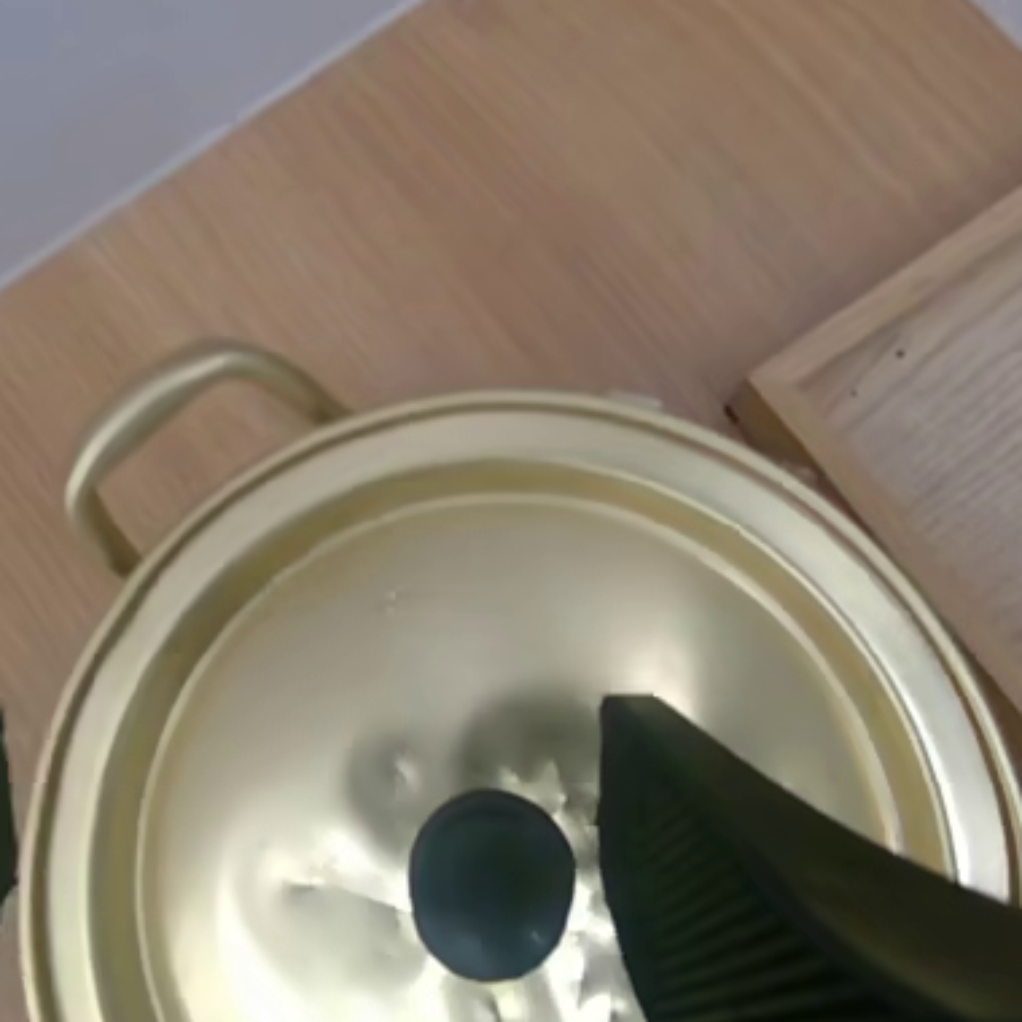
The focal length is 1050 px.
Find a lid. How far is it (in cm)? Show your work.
Position in the image: (345, 673)
Edges: (41, 759), (1007, 759)
Size in the image = 1007 - 41 = 966 px
Physical size ≈ 16.3 cm
Depth = focal length * physical size / size in the image = 1050 * 16.3 / 966 = 17.7 cm
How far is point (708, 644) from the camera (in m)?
0.182
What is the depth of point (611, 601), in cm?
18.6
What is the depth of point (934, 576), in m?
0.224
